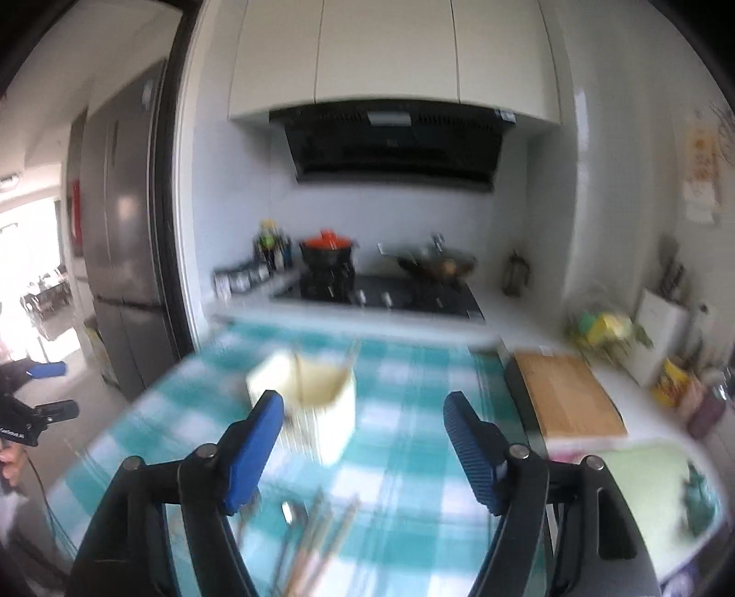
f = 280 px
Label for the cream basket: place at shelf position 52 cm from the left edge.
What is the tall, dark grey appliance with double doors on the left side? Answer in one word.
Refrigerator

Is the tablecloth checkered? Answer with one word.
Yes

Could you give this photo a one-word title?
Kitchen

Judging from the image, how far is the wooden cutting board located at (567,394) from the wok located at (437,266) in cm?
59.5 centimetres

Camera distance of the wooden cutting board located at (567,394) in cm?
47.8 centimetres

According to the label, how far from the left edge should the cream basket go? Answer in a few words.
52 cm

